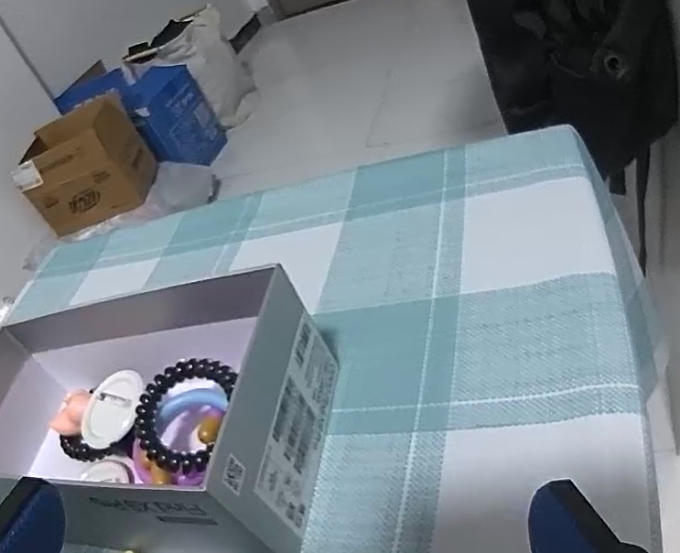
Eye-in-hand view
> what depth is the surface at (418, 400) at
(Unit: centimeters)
approx. 22.0 centimeters
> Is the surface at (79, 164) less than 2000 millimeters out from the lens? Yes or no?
yes
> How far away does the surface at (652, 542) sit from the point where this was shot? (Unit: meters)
approx. 0.141 meters
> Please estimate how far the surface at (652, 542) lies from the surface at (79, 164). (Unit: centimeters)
approx. 121.4 centimeters
